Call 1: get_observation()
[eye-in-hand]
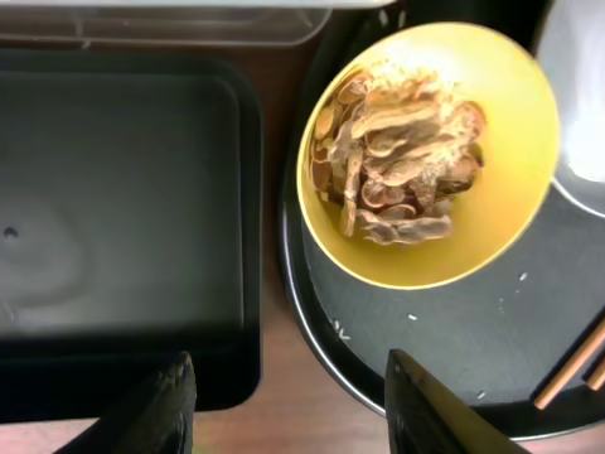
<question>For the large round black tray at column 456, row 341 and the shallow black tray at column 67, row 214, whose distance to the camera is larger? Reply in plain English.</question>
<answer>Depth comparison of the large round black tray at column 456, row 341 and the shallow black tray at column 67, row 214: the farther is the large round black tray.</answer>
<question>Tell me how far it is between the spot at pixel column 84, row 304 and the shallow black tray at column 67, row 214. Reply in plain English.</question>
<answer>The distance from the spot at pixel column 84, row 304 to the shallow black tray at column 67, row 214 is 5.7 centimeters.</answer>
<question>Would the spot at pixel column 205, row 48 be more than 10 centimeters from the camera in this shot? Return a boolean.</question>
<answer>true</answer>
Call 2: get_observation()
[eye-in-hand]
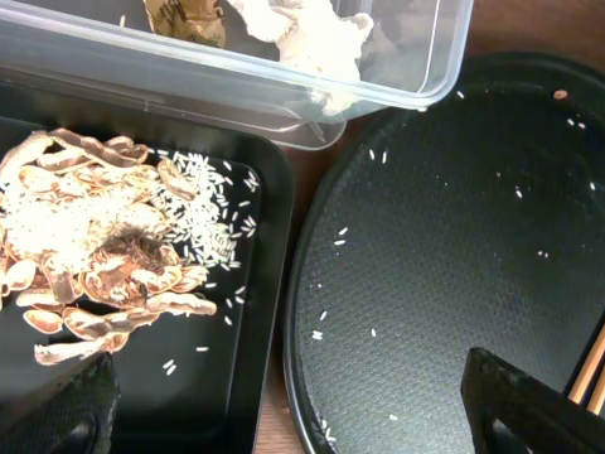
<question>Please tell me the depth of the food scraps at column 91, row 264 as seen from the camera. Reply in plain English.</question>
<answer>The camera is separated from the food scraps at column 91, row 264 by 21.4 centimeters.</answer>
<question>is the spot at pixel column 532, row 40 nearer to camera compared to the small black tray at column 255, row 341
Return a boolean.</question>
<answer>false</answer>
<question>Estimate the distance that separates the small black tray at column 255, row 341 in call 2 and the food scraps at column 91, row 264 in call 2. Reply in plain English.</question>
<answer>The actual distance between the small black tray at column 255, row 341 in call 2 and the food scraps at column 91, row 264 in call 2 is close to 10.2 centimeters.</answer>
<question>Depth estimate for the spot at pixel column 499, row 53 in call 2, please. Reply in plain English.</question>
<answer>The distance between the camera and the spot at pixel column 499, row 53 in call 2 comes out to 28.2 centimeters.</answer>
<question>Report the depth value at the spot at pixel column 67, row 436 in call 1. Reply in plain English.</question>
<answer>The depth of the spot at pixel column 67, row 436 in call 1 is 27.4 centimeters.</answer>
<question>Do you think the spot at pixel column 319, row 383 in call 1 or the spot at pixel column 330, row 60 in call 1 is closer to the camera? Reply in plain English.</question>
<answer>Comparing how far the spot at pixel column 319, row 383 in call 1 and the spot at pixel column 330, row 60 in call 1 are from the camera, the nearer is the spot at pixel column 330, row 60 in call 1.</answer>
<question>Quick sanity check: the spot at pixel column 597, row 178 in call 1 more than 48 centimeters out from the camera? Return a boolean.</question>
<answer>false</answer>
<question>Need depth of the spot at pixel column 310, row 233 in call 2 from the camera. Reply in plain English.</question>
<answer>The camera sees the spot at pixel column 310, row 233 in call 2 at a depth of 25.3 centimeters.</answer>
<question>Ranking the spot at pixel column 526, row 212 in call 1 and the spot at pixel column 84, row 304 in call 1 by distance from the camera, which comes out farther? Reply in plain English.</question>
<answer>Given the spot at pixel column 526, row 212 in call 1 and the spot at pixel column 84, row 304 in call 1, the farther one from the lens is the spot at pixel column 84, row 304 in call 1.</answer>
